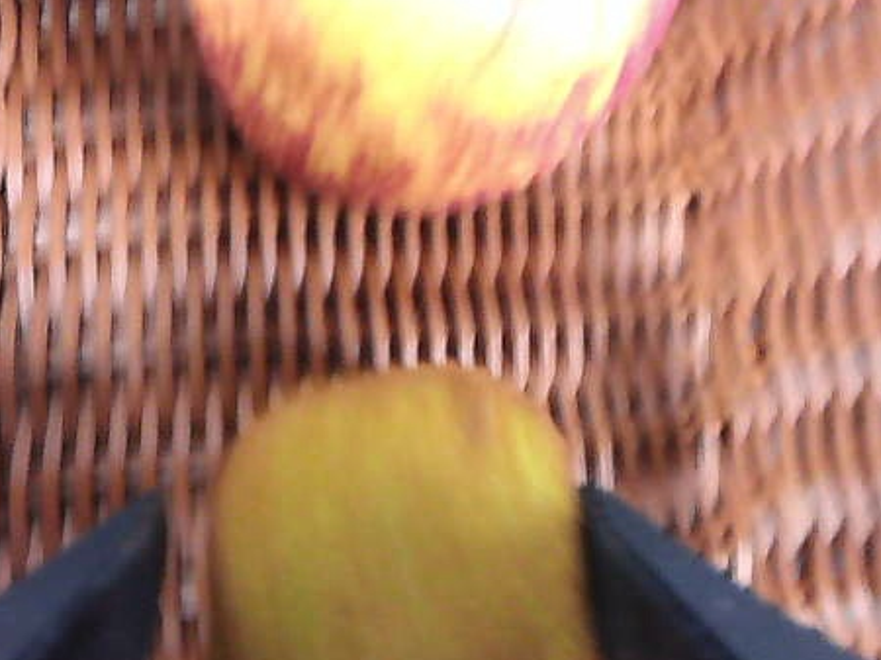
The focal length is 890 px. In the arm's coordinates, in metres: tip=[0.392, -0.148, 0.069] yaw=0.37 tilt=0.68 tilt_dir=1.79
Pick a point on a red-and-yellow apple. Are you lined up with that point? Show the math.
Red-and-yellow apple: pixel (441, 4)
Where the gripper would land if lowered straight down: (382, 512)
Error right in the picture ≈ 0.003 m
Error up in the picture ≈ 0.056 m
Picture right, in the arm's axes = (cos(yaw), sin(yaw)) = (cos(0.37), sin(0.37)) = (0.932, 0.362)
Picture up, in the arm's axes = (-sin(yaw), cos(yaw)) = (-0.362, 0.932)
Move = error right × picture right + error up × picture up = 0.003 × (0.932, 0.362) + 0.056 × (-0.362, 0.932) = (-0.017, 0.053) m
New position = tip + move = (0.392, -0.148) + (-0.017, 0.053) = (0.375, -0.095) m
Distance to move = √((-0.017)² + 0.053²) = 0.056 m
Lined up (within 0.02 m)? 0.056 ≥ 0.02, so no
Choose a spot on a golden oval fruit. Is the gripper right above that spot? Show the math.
Golden oval fruit: pixel (400, 582)
Where the gripper would land if lowered straight down: (382, 512)
Error right in the picture ≈ 0.000 m
Error up in the picture ≈ -0.010 m
Picture right, in the arm's axes = (cos(yaw), sin(yaw)) = (cos(0.37), sin(0.37)) = (0.932, 0.362)
Picture up, in the arm's axes = (-sin(yaw), cos(yaw)) = (-0.362, 0.932)
Move = error right × picture right + error up × picture up = 0.000 × (0.932, 0.362) + (-0.010) × (-0.362, 0.932) = (0.004, -0.009) m
New position = tip + move = (0.392, -0.148) + (0.004, -0.009) = (0.396, -0.157) m
Distance to move = √(0.004² + (-0.009)²) = 0.010 m
Lined up (within 0.02 m)? 0.010 < 0.02, so yes
